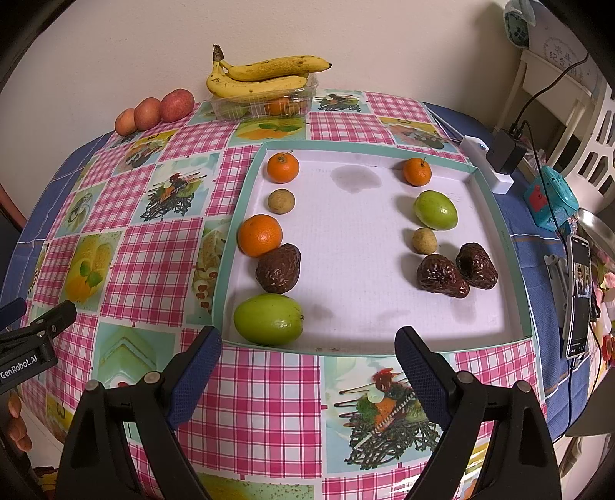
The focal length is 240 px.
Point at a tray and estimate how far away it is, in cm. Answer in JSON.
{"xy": [351, 226], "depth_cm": 22.8}
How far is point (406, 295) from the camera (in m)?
0.195
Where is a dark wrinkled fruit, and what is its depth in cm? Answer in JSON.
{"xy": [438, 275], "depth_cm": 17.4}
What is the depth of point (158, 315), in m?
0.191
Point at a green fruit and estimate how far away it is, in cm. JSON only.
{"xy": [268, 318], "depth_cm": 15.5}
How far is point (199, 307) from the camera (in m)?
0.196
